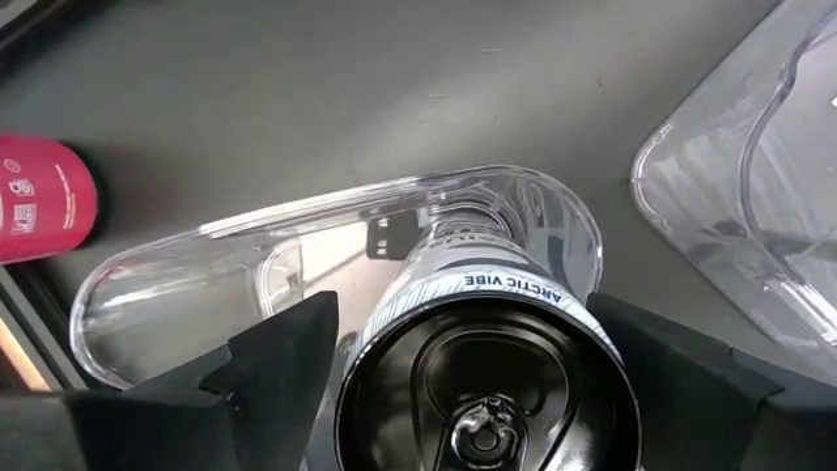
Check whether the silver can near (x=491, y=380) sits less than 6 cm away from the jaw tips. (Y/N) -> Y
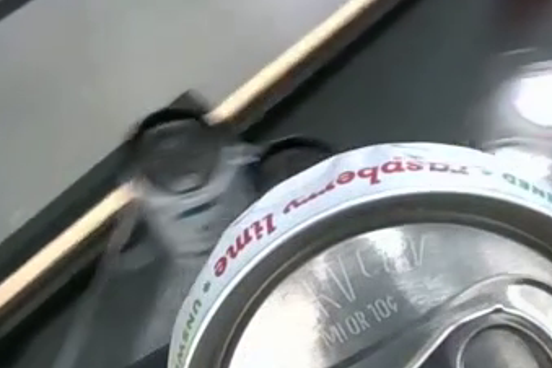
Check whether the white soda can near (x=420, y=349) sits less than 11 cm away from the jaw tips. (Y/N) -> Y
